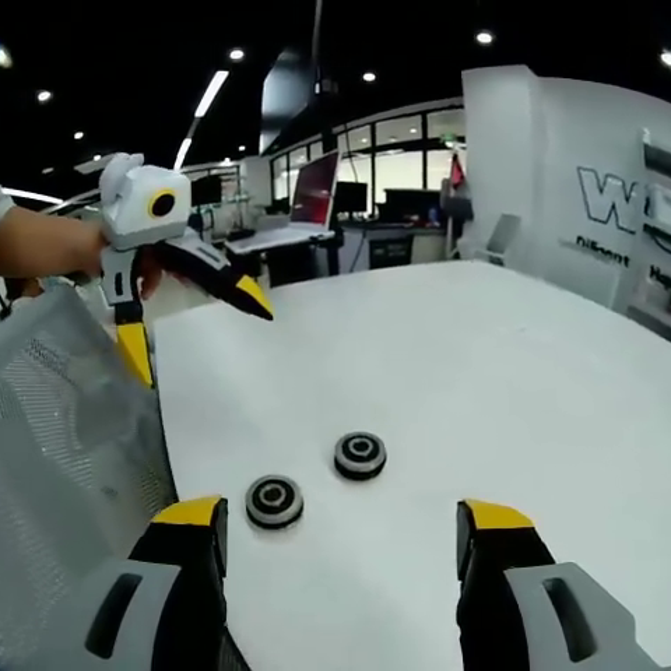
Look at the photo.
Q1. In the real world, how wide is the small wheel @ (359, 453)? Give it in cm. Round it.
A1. 4 cm

